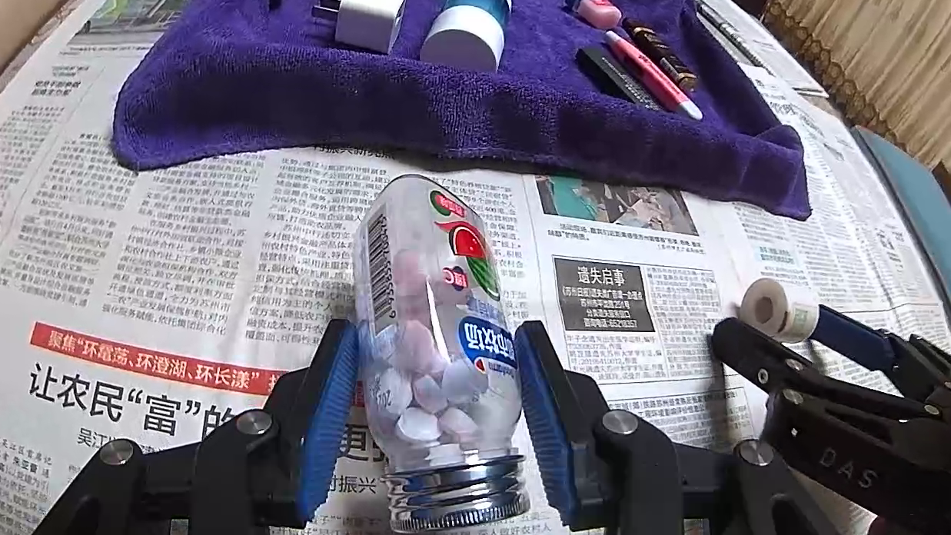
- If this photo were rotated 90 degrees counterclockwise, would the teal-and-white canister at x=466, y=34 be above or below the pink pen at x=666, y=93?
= below
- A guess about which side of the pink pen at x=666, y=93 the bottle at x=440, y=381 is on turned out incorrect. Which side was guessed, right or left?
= right
